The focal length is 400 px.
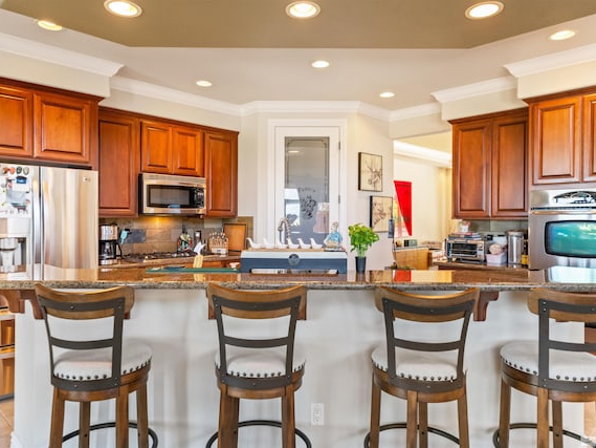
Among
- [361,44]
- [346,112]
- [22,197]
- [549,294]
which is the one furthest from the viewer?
[346,112]

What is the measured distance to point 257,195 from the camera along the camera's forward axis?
479 centimetres

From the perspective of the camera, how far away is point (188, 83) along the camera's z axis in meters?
4.03

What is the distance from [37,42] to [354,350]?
3.23 meters

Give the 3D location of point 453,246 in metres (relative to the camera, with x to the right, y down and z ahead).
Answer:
(1.69, 0.24, 4.41)

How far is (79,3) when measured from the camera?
2.04 metres

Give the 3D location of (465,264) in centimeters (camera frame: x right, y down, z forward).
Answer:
(172, 42, 415)

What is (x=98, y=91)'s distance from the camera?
346cm

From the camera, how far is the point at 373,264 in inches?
196

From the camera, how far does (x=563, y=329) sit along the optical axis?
212 centimetres

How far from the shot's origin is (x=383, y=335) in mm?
2133

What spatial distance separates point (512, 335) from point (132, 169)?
3.57 m

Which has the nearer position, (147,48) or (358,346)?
(358,346)

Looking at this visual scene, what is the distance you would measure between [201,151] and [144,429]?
3349mm

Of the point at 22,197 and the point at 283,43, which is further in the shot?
the point at 22,197

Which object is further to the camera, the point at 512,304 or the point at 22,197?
the point at 22,197

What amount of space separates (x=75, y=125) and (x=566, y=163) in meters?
4.13

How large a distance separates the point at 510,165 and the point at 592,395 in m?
2.75

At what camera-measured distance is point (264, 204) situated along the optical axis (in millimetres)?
4745

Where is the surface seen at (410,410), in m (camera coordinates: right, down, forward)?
(0.46, 0.76, 1.64)

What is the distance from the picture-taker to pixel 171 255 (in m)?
4.40

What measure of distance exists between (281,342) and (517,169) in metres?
3.32

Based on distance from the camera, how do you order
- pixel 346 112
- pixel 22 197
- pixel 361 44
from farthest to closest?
pixel 346 112 > pixel 22 197 > pixel 361 44
